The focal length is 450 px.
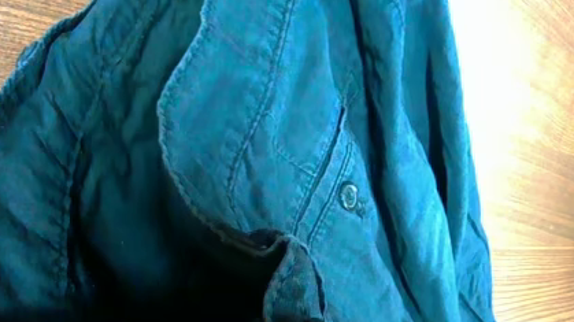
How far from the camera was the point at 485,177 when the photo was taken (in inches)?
16.78

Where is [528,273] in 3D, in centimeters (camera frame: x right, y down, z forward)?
(29.9, 13.9, 54.0)

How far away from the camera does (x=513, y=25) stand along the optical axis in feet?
1.306

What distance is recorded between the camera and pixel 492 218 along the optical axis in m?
0.452

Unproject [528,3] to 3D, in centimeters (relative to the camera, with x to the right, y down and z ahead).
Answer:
(21.9, -14.3, 40.6)

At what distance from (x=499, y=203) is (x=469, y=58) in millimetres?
170

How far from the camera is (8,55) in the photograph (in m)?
0.177

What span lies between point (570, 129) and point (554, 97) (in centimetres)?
7.4

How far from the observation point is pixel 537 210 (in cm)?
51.6

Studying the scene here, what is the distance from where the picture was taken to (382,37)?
25.4 cm

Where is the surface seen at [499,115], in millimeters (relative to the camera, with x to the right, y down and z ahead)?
(199, -42, 417)

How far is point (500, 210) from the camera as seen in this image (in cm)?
46.0

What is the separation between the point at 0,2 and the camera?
6.80 inches

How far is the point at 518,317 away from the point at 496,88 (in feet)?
1.055

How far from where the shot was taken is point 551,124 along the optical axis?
489 millimetres
